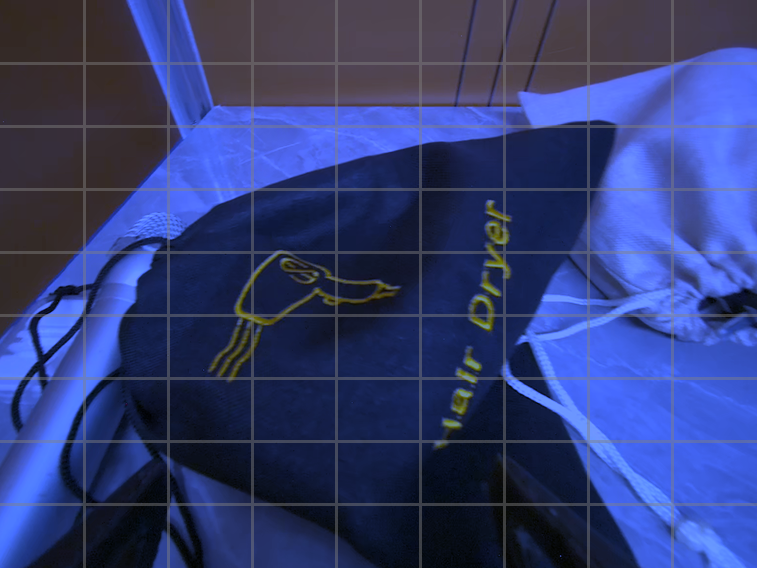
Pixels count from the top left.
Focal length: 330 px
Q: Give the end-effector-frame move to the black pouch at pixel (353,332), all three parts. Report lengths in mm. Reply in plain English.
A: Roughly 8 millimeters right, 27 millimeters up and 29 millimeters forward.
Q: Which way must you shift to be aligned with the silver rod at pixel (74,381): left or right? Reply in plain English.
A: Hmm, left.
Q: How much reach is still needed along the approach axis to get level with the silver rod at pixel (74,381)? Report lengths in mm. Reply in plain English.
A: Around 49 millimeters forward.
